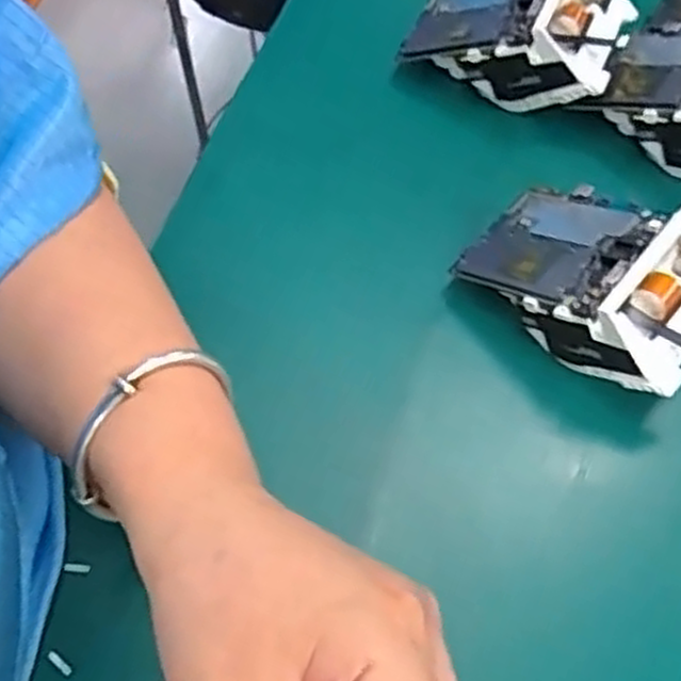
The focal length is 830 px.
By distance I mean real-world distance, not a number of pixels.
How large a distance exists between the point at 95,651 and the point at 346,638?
0.549 ft

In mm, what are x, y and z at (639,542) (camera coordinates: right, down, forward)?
(128, 86, 348)

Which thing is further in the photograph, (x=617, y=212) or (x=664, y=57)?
(x=664, y=57)

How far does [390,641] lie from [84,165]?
8.04 inches

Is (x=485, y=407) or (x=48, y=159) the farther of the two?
(x=485, y=407)

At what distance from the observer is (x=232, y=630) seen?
0.673 feet

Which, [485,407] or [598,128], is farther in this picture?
[598,128]

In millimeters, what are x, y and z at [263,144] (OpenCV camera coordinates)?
(-43, -110, 471)

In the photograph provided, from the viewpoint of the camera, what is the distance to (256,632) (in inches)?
8.01

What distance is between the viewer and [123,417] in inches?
10.28

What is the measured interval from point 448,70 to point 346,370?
0.603ft

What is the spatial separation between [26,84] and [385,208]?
0.601 ft

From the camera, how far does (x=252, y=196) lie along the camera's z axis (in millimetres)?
450

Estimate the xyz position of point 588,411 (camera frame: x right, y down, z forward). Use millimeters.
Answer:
(113, 33, 375)

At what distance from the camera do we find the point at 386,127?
0.463 meters

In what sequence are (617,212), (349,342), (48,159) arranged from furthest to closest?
(349,342), (617,212), (48,159)

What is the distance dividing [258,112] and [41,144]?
204mm

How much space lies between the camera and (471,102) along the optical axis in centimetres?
46.9

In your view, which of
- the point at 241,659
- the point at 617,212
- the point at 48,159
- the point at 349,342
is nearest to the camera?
the point at 241,659

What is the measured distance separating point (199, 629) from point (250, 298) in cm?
24.4

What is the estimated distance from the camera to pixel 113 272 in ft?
0.995

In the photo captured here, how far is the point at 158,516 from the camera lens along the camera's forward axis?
0.235 meters

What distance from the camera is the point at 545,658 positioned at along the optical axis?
34.1 cm
